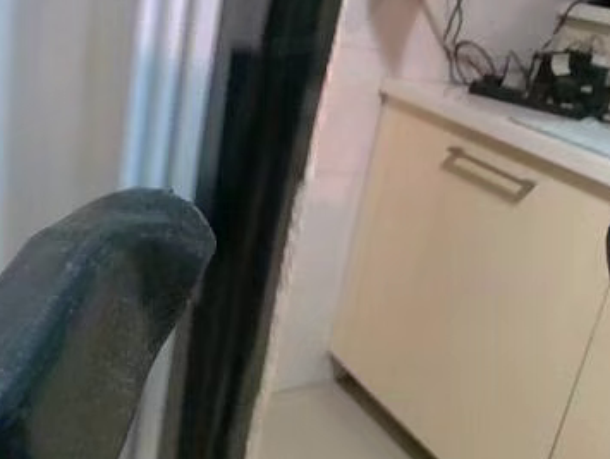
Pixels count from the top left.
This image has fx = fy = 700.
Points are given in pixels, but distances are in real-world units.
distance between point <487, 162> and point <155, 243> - 94.1cm
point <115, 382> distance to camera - 7.7cm
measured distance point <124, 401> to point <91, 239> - 1.8cm
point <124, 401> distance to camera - 7.8cm
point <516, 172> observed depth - 96.1cm
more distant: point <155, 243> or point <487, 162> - Point <487, 162>
